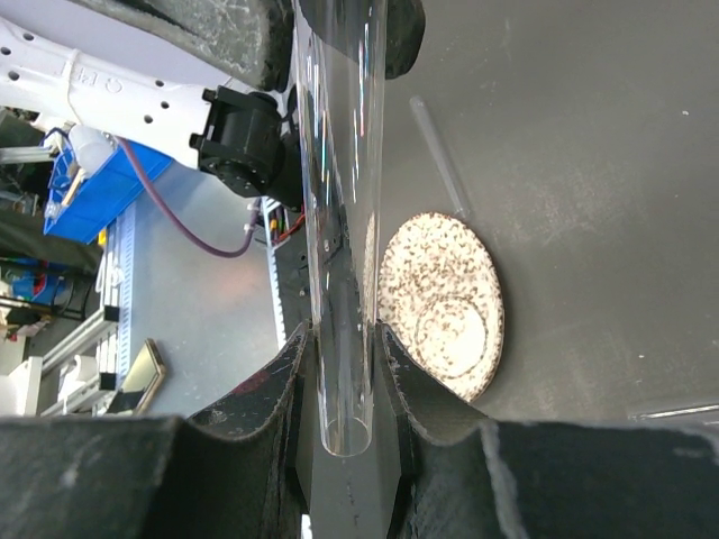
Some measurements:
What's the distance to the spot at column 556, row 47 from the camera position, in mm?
369
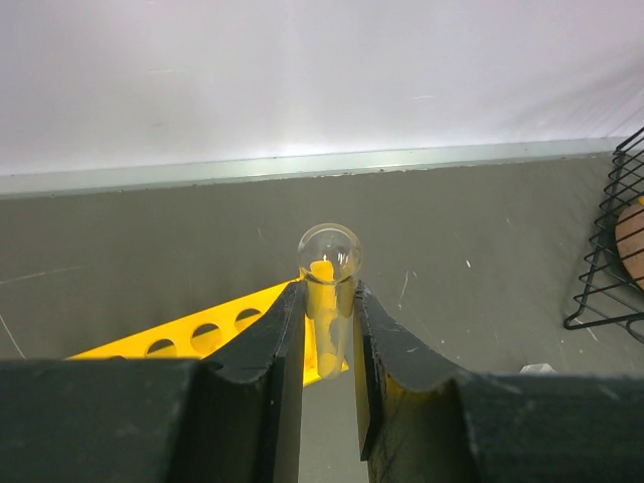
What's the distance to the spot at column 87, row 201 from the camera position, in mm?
392
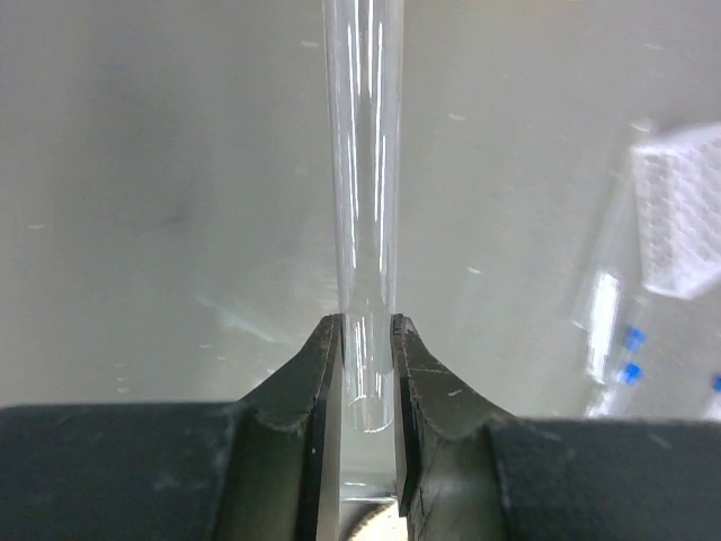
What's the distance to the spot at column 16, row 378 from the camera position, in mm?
209
